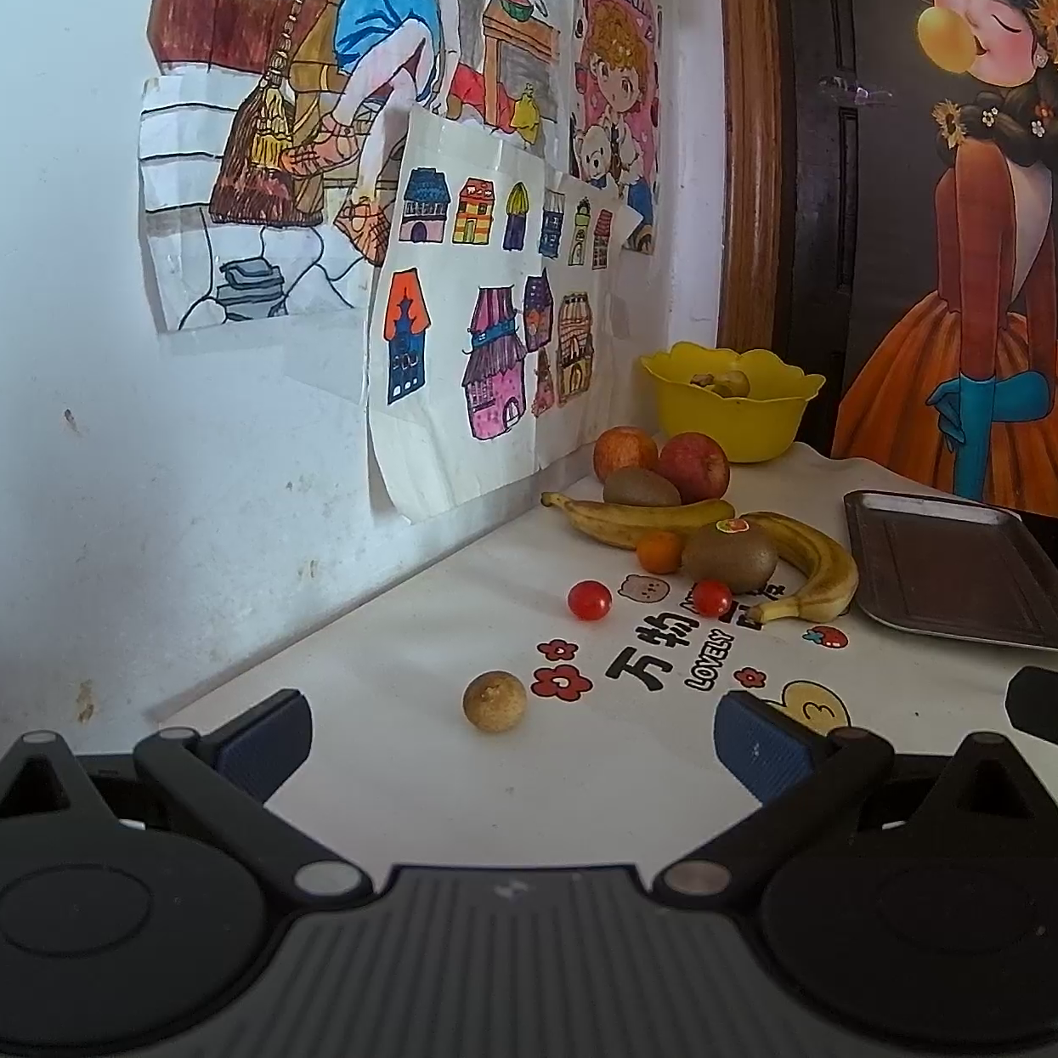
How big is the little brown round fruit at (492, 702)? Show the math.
True size ≈ 2.9 cm
Edge pixels: (463, 707), (526, 698)
Size in pixels = √((526 − 463)² + (707 − 698)²) = 64 px
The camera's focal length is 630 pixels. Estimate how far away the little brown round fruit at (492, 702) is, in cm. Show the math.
Distance from the camera = focal length × true size / size in pixels = 630 × 2.9 / 64 = 28.5 cm
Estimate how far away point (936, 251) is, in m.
0.792
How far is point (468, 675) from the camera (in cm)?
33.0
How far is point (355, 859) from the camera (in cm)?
21.7
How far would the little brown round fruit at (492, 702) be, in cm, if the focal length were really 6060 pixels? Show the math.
Distance from the camera = focal length × true size / size in pixels = 6060 × 2.9 / 64 = 274.6 cm
